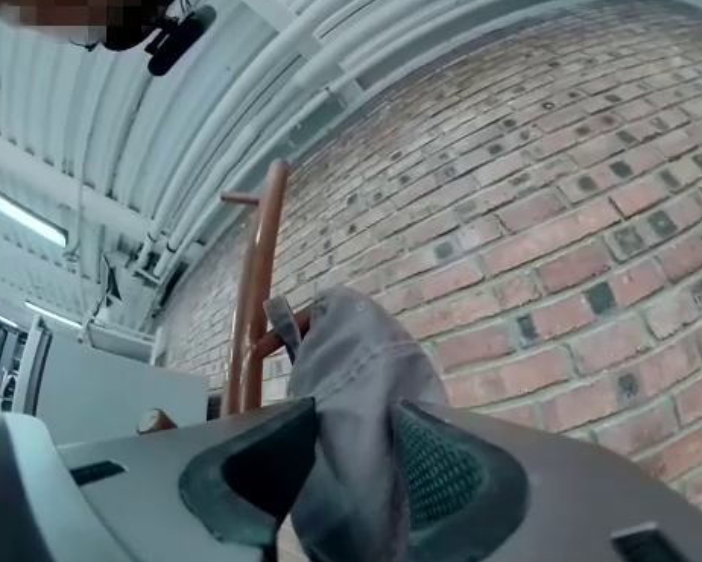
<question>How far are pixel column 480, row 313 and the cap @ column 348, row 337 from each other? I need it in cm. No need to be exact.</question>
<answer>27 centimetres</answer>
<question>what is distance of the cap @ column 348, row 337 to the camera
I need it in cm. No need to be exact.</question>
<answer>13 centimetres</answer>
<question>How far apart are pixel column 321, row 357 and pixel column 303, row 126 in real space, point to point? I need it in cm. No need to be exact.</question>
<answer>124 centimetres</answer>
